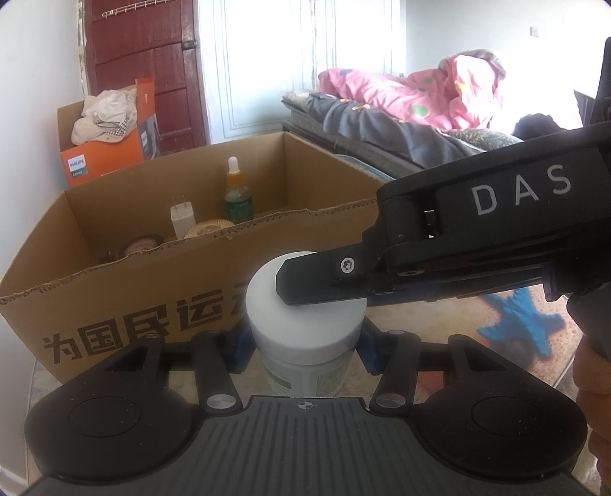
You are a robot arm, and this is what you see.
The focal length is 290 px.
In the real scene, point (309, 163) and point (267, 203) are separated by 0.11 m, point to point.
The depth offset of point (95, 131) relative to point (191, 353) is 0.80 m.
Weighing point (458, 363) against point (309, 163) for camera distance, the nearer is point (458, 363).
Measured from the camera, point (351, 219) is 0.19 m away.
Point (267, 203) sits 0.39 m from the camera.
Looking through the camera, point (259, 283) is about 0.12 m away.
Between point (95, 131) and point (259, 283), the distance is 1.27 m.
